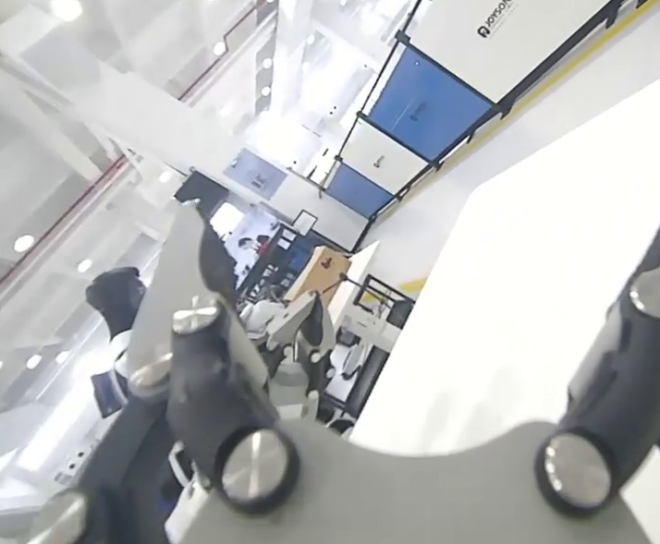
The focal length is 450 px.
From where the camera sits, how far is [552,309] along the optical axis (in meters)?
0.38

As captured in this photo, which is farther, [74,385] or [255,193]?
[74,385]

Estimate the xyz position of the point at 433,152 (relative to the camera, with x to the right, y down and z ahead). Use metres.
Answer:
(1.024, -1.147, 3.755)

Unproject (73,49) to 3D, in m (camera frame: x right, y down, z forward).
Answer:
(-2.332, -2.125, 4.194)

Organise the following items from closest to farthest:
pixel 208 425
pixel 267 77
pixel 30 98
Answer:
pixel 208 425 → pixel 30 98 → pixel 267 77

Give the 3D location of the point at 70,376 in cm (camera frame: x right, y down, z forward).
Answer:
(-285.6, 108.1, 605.6)

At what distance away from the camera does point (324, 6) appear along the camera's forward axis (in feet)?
16.95

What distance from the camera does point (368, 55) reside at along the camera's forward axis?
5344mm

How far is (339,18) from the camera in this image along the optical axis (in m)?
5.21

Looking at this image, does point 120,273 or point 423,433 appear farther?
point 120,273

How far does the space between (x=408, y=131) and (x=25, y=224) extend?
14.328 feet

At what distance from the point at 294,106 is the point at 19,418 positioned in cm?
468.0

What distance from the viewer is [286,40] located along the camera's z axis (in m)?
5.35

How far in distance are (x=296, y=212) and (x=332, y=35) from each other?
2536 mm

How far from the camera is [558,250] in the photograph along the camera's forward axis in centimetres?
41.1

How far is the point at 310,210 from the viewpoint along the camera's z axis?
5.18m

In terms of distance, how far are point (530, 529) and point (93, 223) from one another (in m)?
6.45

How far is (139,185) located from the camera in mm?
5731

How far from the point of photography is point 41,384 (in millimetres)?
6032

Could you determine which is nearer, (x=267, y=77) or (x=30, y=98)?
(x=30, y=98)

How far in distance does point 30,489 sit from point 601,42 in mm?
6716

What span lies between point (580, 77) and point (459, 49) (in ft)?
3.13

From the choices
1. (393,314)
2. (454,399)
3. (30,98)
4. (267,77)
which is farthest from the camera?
(267,77)
